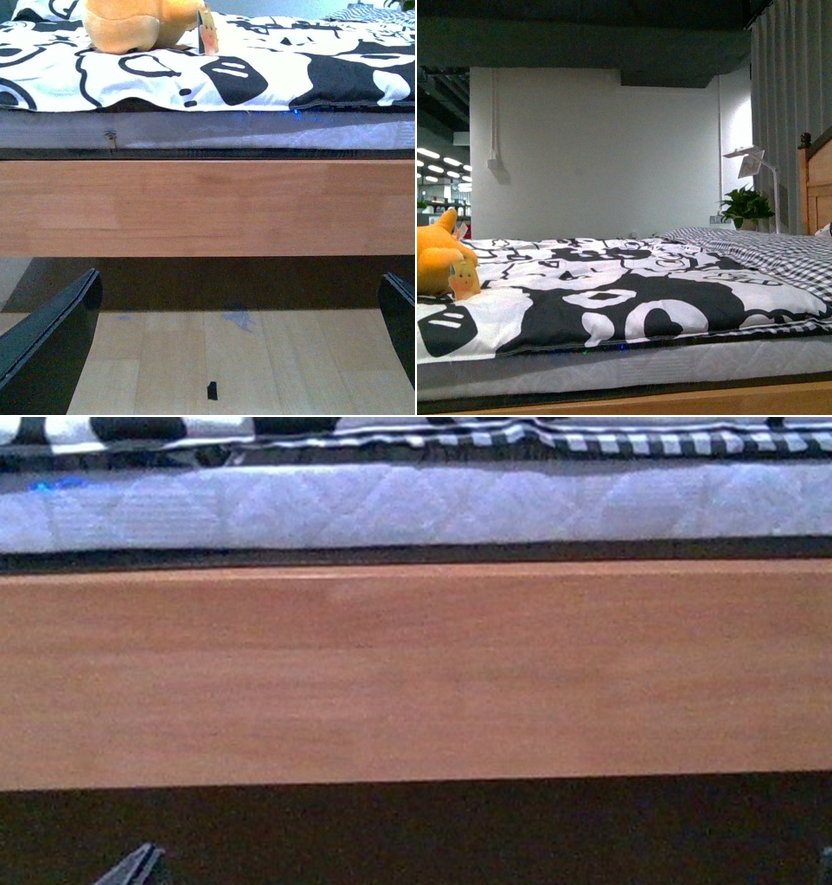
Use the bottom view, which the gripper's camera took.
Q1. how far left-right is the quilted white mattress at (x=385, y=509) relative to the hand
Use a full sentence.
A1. Measured left/right from the fingertips, the quilted white mattress at (x=385, y=509) sits 33mm to the left.

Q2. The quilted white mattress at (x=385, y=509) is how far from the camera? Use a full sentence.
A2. The quilted white mattress at (x=385, y=509) sits 514mm from the camera.

